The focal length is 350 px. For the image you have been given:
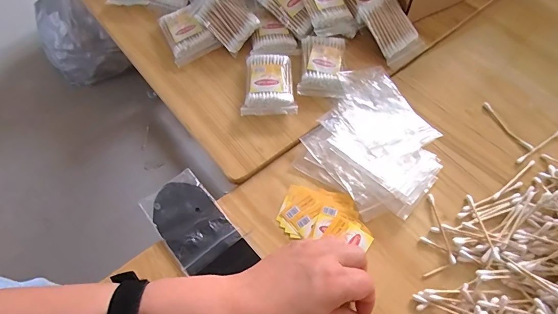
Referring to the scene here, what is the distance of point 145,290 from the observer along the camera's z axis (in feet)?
0.84

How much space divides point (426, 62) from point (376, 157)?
17.0 cm

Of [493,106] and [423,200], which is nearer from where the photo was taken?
[423,200]

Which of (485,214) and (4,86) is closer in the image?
(485,214)

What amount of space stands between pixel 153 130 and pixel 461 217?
94.7 cm

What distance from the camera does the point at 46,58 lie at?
43.50 inches

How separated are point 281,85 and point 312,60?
5.2cm

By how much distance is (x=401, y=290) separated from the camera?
0.33m

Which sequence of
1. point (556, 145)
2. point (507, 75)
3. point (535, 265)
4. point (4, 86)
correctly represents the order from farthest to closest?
1. point (4, 86)
2. point (507, 75)
3. point (556, 145)
4. point (535, 265)

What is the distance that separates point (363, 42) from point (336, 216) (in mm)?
251

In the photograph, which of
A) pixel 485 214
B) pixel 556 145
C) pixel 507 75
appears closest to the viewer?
pixel 485 214

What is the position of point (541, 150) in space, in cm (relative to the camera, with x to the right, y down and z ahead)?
(29.0, -0.8, 38.8)

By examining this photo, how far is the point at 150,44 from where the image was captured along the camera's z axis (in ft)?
1.56

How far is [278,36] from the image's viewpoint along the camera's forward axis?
463 mm

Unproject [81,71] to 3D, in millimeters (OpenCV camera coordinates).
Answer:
(-620, -269, 1100)

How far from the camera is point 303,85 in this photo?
16.60 inches

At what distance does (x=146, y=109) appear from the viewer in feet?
3.57

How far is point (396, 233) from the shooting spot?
1.145ft

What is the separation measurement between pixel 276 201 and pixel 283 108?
4.33 inches

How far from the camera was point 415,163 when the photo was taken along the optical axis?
0.37 m

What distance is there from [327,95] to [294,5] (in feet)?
0.45

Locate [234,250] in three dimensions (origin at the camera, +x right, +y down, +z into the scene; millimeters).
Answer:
(-44, 92, 344)

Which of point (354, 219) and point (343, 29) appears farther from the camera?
point (343, 29)
